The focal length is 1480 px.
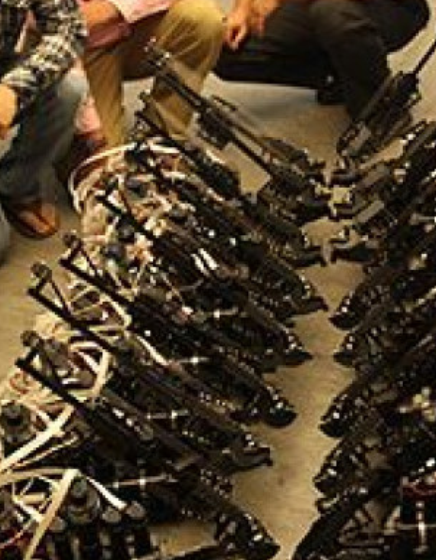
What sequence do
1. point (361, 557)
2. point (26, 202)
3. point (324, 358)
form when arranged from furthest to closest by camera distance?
point (26, 202)
point (324, 358)
point (361, 557)

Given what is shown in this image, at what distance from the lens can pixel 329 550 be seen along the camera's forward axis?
7.28 ft

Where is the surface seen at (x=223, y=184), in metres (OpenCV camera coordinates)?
(0.01, -0.19, 2.89)

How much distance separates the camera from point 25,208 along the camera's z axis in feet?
11.2

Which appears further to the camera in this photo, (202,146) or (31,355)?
(202,146)

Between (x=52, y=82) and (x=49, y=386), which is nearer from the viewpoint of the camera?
(x=49, y=386)

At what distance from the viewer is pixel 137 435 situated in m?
2.32

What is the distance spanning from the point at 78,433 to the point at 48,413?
8cm

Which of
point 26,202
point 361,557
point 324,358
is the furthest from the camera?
point 26,202

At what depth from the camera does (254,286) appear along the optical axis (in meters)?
2.71

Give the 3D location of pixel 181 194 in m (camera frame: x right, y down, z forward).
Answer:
(-0.07, -0.16, 2.82)

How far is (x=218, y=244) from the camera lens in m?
2.73

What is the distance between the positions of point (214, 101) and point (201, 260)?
25.0 inches

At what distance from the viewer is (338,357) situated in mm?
2605

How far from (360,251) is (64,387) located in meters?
0.76

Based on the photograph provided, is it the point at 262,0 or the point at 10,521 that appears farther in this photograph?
the point at 262,0

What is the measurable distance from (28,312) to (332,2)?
1080mm

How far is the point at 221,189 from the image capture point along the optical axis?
9.48 feet

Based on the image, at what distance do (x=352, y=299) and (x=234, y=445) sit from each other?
46 cm

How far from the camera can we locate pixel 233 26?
3632mm

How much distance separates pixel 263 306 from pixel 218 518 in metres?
0.54

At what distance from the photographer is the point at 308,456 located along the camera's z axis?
8.50ft

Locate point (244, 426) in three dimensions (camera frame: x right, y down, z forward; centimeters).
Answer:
(5, 25, 252)
